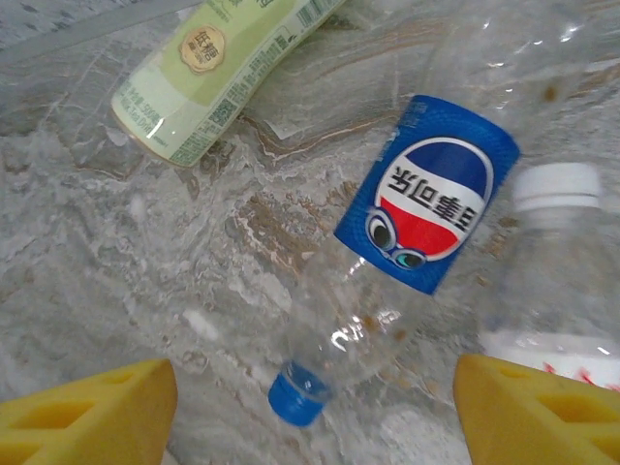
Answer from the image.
3D distance between the white-capped bottle at pixel <557, 281> and the spot at pixel <231, 22>	20.8 centimetres.
distance from camera to the spot at pixel <399, 326>	17.4 centimetres.
the white-capped bottle at pixel <557, 281> range from camera	14.0 centimetres.
the green-labelled bottle at pixel <208, 68> depth	21.9 centimetres.
distant one of the spot at pixel <52, 195>, the spot at pixel <563, 285>	The spot at pixel <52, 195>.
camera range to the spot at pixel <252, 348>	24.7 centimetres.
viewer distance to the spot at pixel <91, 68>	34.7 centimetres.
